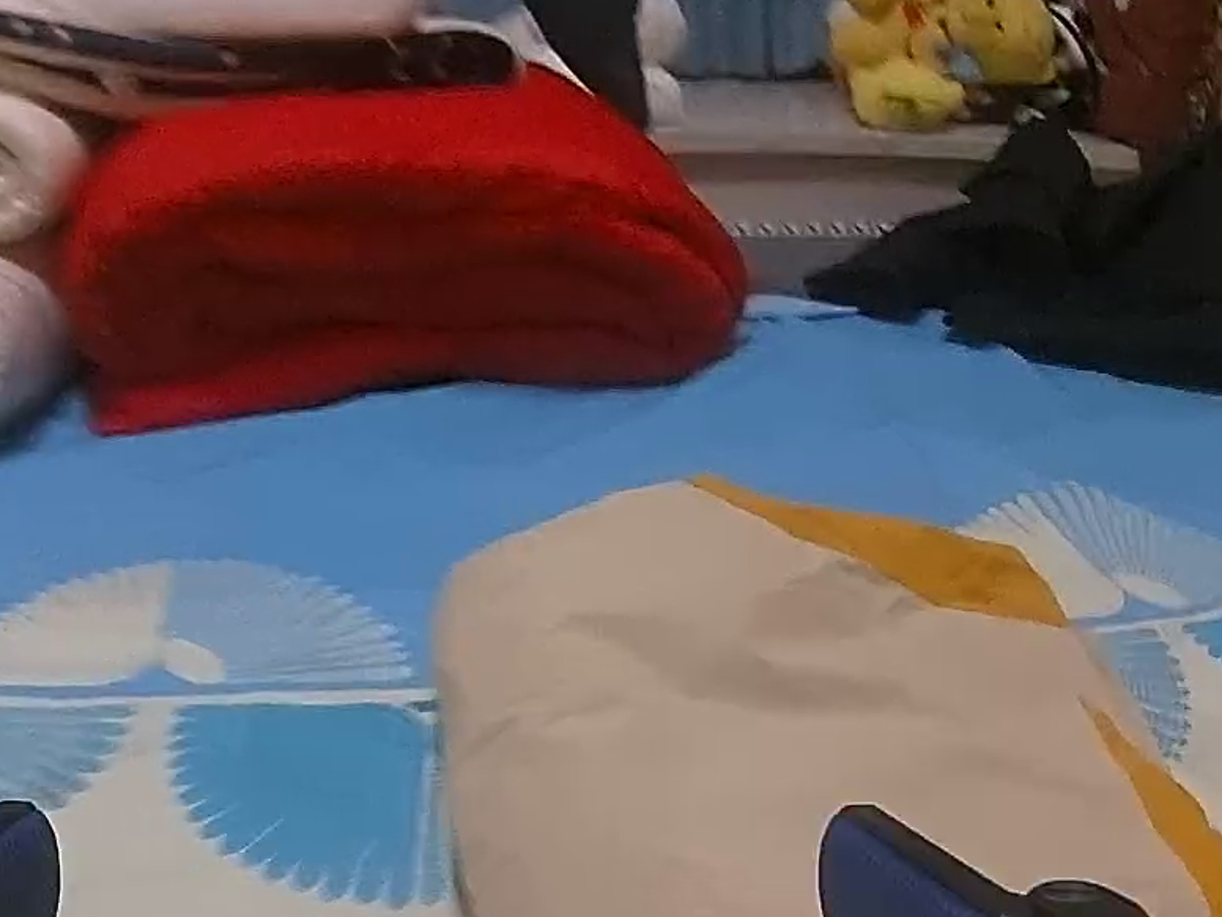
need width of the red blanket near [263, 249]
Answer:
~25 cm
Report the longest visible dimension of the red blanket near [263, 249].
Answer:
~56 cm
Depth of the red blanket near [263, 249] from the viewer?
Answer:
~91 cm
